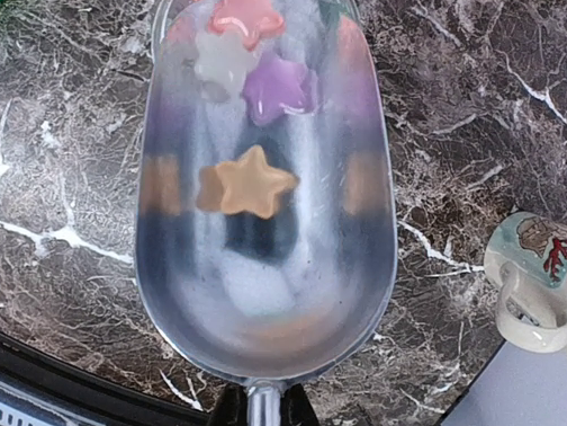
| depth to the point at 119,318 (centimeters) | 26.0 |
| depth to the point at 433,134 (centimeters) | 26.3 |
| depth to the point at 171,293 (centimeters) | 9.8 |
| depth to the point at 27,331 (centimeters) | 24.9 |
